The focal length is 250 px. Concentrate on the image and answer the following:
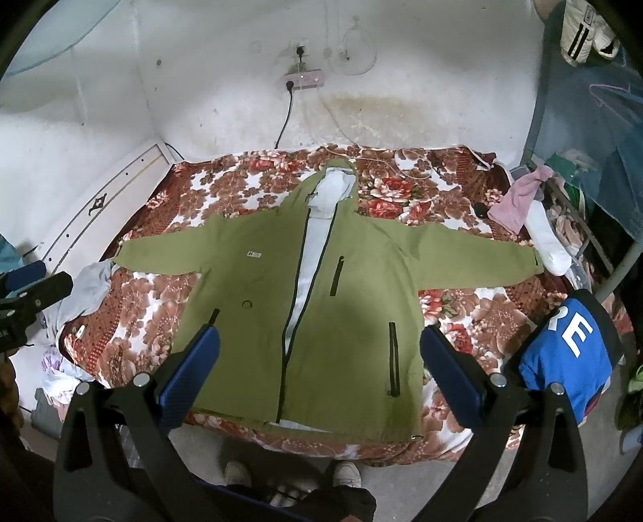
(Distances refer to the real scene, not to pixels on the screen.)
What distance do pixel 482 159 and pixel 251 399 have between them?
132.1 centimetres

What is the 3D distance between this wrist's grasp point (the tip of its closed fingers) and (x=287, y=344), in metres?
0.480

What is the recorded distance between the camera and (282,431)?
0.427m

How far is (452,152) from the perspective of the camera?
1027mm

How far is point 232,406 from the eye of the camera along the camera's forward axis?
1.475 feet

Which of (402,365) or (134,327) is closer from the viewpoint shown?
(402,365)

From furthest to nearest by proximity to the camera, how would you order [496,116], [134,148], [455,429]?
[134,148], [496,116], [455,429]

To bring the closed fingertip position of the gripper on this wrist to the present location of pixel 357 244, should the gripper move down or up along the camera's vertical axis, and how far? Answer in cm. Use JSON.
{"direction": "up", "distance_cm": 8.9}

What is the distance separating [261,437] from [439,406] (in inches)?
15.97

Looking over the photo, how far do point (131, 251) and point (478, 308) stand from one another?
1.317 metres

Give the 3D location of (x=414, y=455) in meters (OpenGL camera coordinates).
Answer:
(0.206, -0.433, -0.390)

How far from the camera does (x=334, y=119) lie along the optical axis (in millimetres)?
1073

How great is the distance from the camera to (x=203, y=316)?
637 millimetres

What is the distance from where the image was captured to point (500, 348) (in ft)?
1.662

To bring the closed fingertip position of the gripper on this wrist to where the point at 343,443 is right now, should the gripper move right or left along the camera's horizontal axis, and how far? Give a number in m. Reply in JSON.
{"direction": "right", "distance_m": 0.044}

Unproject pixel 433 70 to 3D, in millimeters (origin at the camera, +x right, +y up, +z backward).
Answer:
(506, 857, -779)

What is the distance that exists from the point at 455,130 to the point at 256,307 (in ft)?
3.917

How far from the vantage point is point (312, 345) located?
56.5cm

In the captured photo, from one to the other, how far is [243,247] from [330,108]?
78.6cm

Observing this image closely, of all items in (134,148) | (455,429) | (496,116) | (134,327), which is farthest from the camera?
(134,148)

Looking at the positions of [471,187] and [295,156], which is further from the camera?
[295,156]

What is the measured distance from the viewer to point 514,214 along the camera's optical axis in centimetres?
81.2

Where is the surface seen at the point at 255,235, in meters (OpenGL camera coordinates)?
(-0.237, 0.090, -0.861)

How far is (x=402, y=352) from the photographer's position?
0.542 m

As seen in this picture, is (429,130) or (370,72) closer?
(370,72)

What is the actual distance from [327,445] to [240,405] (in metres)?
0.208

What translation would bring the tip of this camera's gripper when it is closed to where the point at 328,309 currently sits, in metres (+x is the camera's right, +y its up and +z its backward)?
(0.016, -0.092, -0.507)
